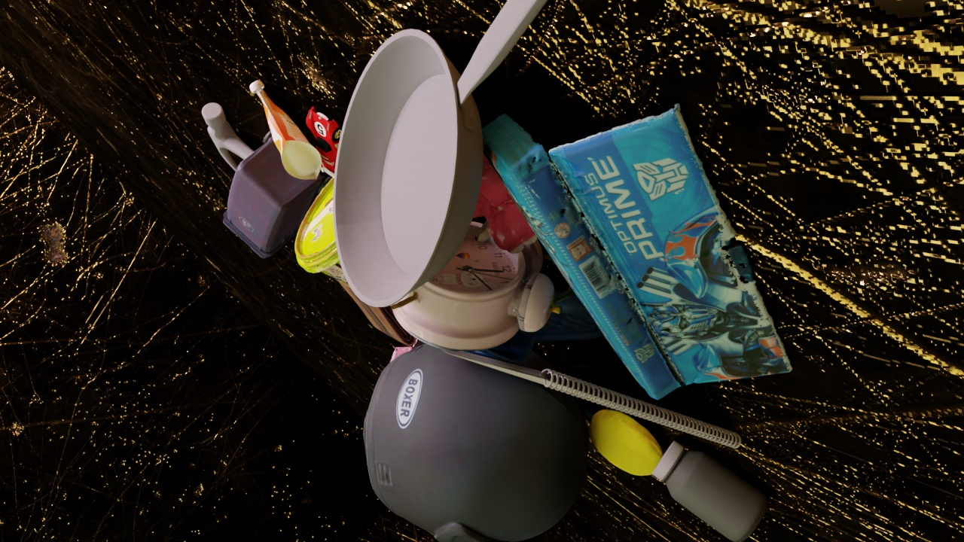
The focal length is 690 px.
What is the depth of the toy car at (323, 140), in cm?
74.8
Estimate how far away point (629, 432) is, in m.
0.85
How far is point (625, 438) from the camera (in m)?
0.78
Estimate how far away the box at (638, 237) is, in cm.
49.4
